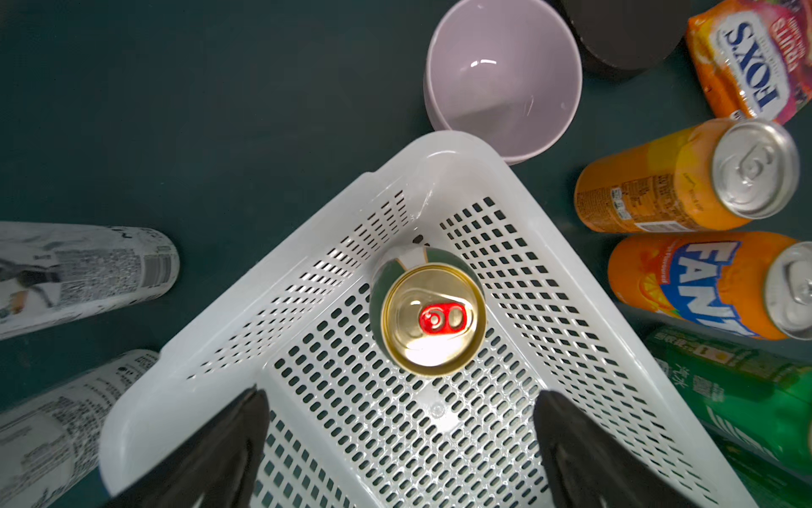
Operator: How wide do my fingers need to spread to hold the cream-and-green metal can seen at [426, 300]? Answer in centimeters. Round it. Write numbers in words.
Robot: Six centimetres.
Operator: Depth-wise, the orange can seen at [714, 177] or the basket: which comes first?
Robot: The orange can.
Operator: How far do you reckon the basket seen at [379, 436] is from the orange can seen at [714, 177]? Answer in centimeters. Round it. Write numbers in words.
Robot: Twenty-nine centimetres.
